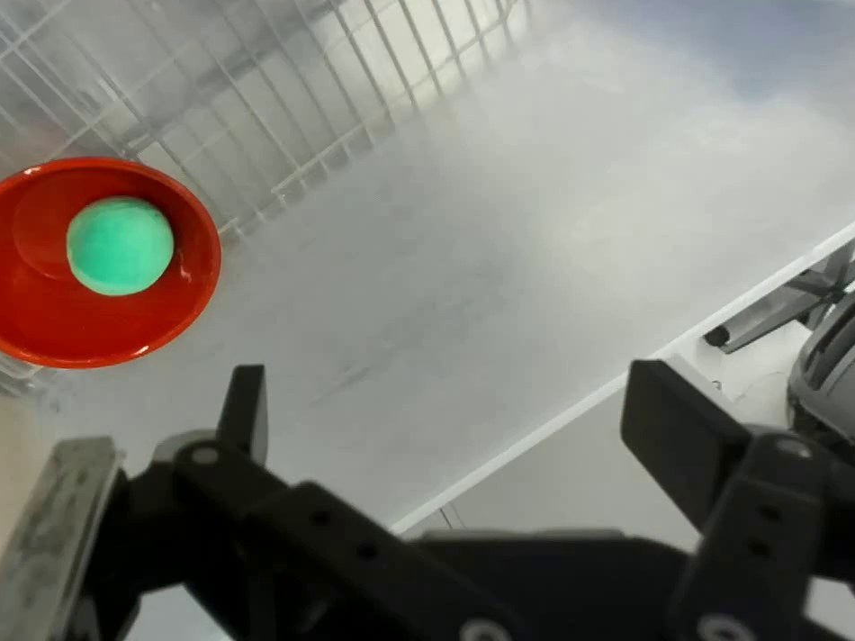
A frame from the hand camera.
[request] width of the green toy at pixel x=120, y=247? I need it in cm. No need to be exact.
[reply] 6
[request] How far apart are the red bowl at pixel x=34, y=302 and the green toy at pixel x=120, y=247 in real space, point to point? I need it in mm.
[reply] 84
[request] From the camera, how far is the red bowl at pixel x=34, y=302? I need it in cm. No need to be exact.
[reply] 44
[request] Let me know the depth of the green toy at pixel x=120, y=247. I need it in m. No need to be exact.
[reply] 0.40
